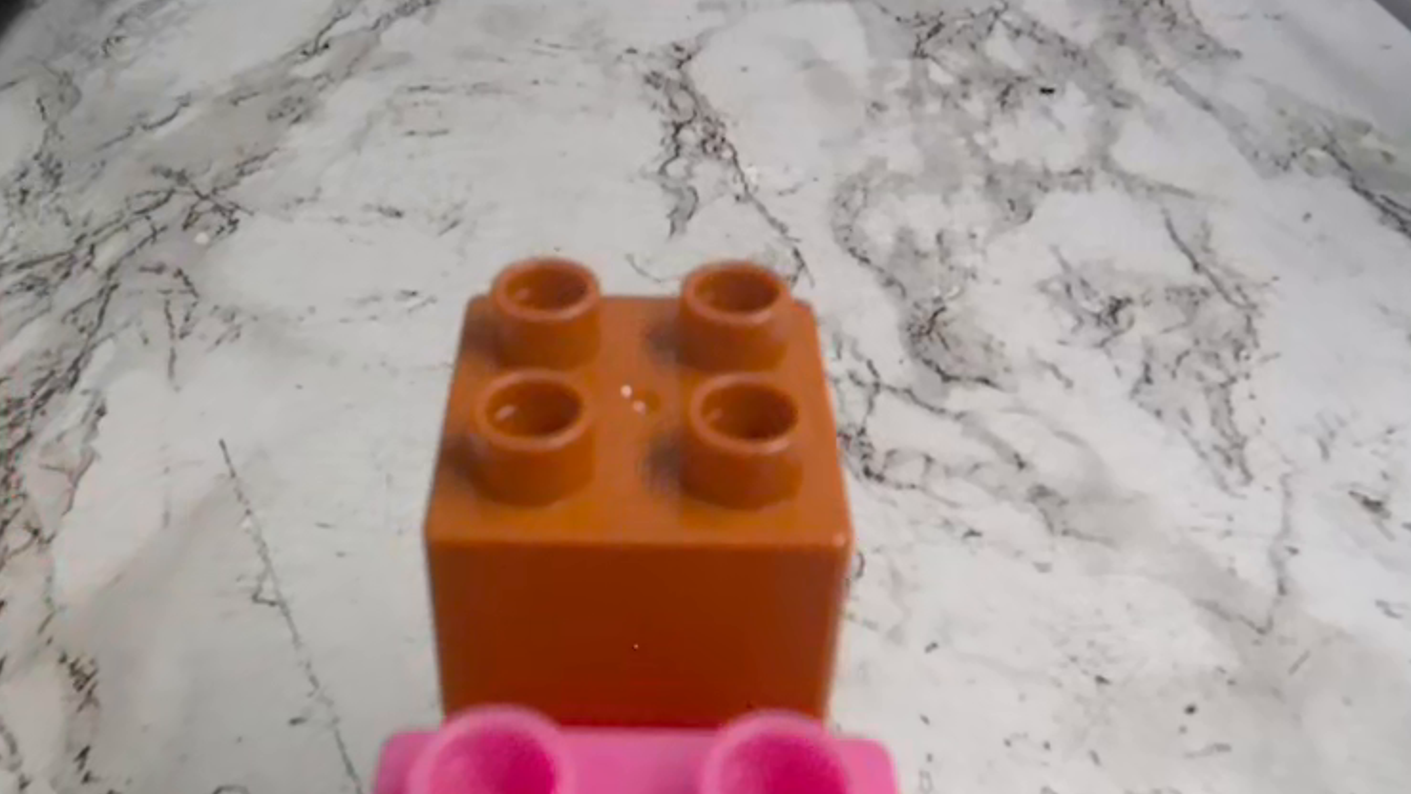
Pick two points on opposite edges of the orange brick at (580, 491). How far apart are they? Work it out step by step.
Physical size ~ 3.0 cm
Endpoints: (432, 490), (847, 495)
Size in pixels = sqrt((847 - 432)**2 + (495 - 490)**2) = 415 px
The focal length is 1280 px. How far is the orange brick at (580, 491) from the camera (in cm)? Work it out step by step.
Distance from the camera = focal length * physical size / size in pixels = 1280 * 3.0 / 415 = 9.3 cm
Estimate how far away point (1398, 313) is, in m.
0.23
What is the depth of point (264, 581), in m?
0.17
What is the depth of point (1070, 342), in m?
0.22
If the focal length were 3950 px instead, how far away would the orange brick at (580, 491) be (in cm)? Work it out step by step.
Distance from the camera = focal length * physical size / size in pixels = 3950 * 3.0 / 415 = 28.6 cm
